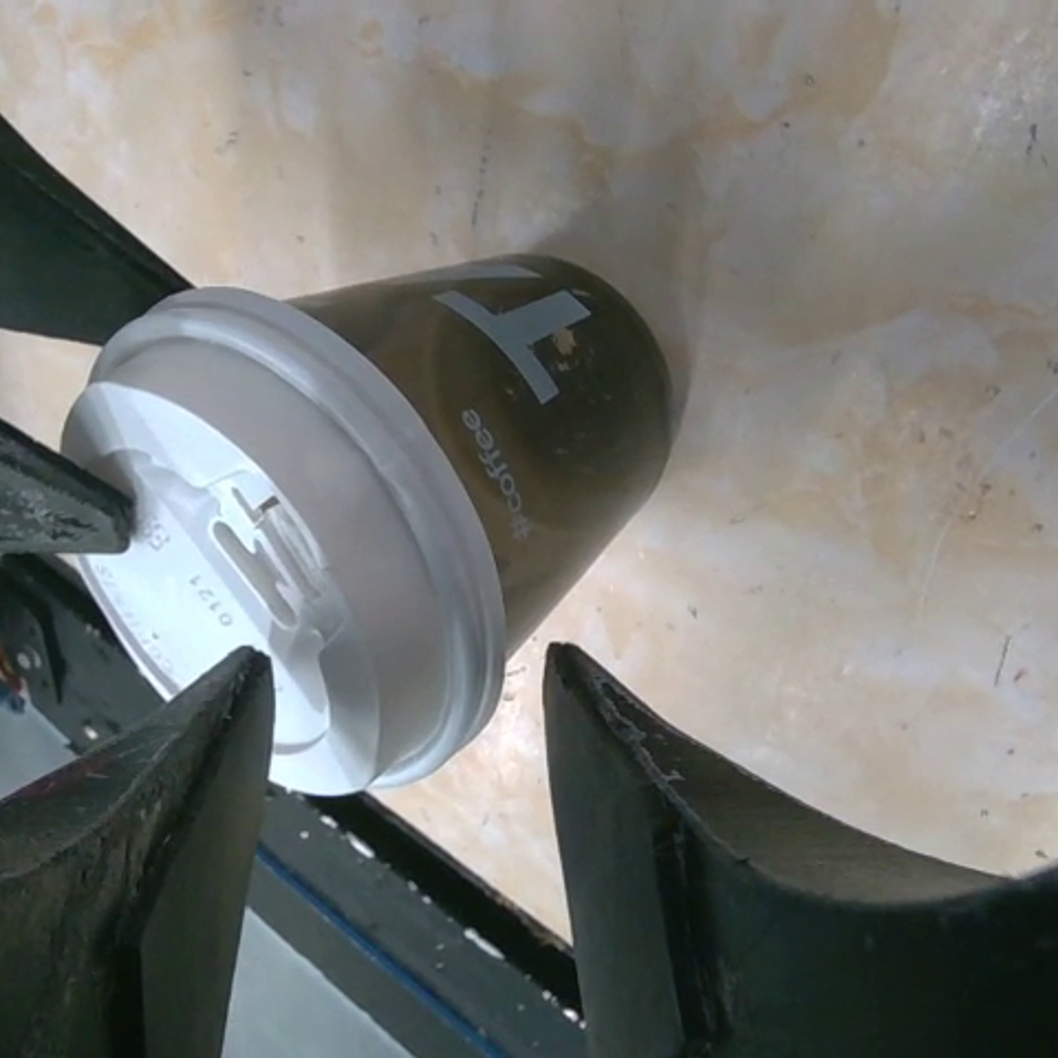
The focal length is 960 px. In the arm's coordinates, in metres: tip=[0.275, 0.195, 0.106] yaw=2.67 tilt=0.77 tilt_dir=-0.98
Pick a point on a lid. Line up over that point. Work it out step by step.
Lid: pixel (305, 556)
Spot straight below the gripper: (407, 666)
Error right in the image ≈ -0.005 m
Error up in the image ≈ 0.025 m
Image right, in the arm's axes = (cos(yaw), sin(yaw)) = (cos(2.67), sin(2.67)) = (-0.891, 0.454)
Image up, in the arm's axes = (-sin(yaw), cos(yaw)) = (-0.454, -0.891)
Move = error right × image right + error up × image up = -0.005 × (-0.891, 0.454) + 0.025 × (-0.454, -0.891) = (-0.007, -0.025) m
New position = tip + move = (0.275, 0.195) + (-0.007, -0.025) = (0.268, 0.170) m
Distance to move = √((-0.007)² + (-0.025)²) = 0.026 m
Lined up already (within 0.02 m)? 0.026 ≥ 0.02, so no
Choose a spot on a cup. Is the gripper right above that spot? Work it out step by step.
Cup: pixel (382, 441)
Spot straight below the gripper: (407, 666)
Error right in the image ≈ -0.002 m
Error up in the image ≈ 0.039 m
Image right, in the arm's axes = (cos(yaw), sin(yaw)) = (cos(2.67), sin(2.67)) = (-0.891, 0.454)
Image up, in the arm's axes = (-sin(yaw), cos(yaw)) = (-0.454, -0.891)
Move = error right × image right + error up × image up = -0.002 × (-0.891, 0.454) + 0.039 × (-0.454, -0.891) = (-0.016, -0.036) m
New position = tip + move = (0.275, 0.195) + (-0.016, -0.036) = (0.259, 0.159) m
Distance to move = √((-0.016)² + (-0.036)²) = 0.039 m
Lined up (within 0.02 m)? 0.039 ≥ 0.02, so no
